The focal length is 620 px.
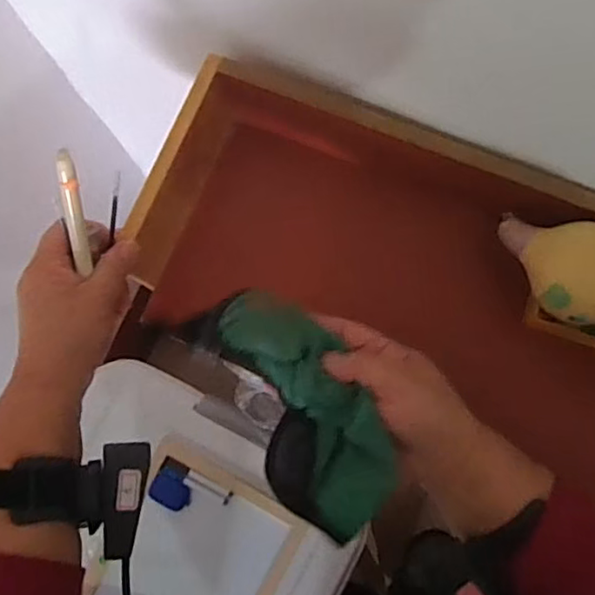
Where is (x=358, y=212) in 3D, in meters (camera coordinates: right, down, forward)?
(0.057, -0.079, 0.577)

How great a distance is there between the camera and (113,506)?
0.381 meters

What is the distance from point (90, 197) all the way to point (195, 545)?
0.501 meters

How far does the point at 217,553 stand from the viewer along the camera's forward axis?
2.883ft

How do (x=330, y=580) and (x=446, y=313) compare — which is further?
(x=330, y=580)

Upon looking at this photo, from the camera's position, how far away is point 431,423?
0.378 metres

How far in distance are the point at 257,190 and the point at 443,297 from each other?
0.199 meters

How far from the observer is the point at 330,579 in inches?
34.30

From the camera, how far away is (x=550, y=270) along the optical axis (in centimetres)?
40.3

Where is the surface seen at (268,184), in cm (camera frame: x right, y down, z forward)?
(-2.7, -10.4, 57.6)

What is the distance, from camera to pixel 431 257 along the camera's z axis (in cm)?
56.4

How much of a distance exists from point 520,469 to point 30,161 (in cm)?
57.0

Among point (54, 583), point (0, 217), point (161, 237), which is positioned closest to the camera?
point (54, 583)

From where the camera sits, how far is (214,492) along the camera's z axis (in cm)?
89.5

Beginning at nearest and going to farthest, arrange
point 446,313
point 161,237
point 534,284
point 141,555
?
1. point 534,284
2. point 161,237
3. point 446,313
4. point 141,555

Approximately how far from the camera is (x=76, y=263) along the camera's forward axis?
406 mm

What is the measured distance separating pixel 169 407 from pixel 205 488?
12.8 cm

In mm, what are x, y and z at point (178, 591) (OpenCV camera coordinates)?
(-166, 411, 861)

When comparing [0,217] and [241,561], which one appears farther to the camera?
[241,561]

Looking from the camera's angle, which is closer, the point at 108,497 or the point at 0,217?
the point at 108,497

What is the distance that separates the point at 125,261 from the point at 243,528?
1.929ft

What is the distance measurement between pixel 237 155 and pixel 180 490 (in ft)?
1.750

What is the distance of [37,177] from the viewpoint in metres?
0.682
